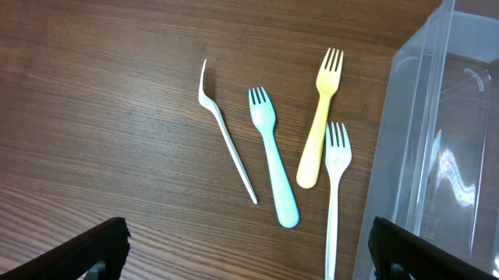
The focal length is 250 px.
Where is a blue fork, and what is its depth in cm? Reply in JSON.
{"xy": [260, 104], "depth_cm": 27.7}
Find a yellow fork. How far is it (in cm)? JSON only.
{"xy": [330, 72], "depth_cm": 28.8}
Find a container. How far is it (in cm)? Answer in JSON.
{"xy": [433, 194], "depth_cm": 26.8}
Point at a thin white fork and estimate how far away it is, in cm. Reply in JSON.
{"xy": [338, 150], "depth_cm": 26.4}
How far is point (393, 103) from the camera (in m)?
0.26
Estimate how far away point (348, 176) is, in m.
0.27
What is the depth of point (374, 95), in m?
0.29
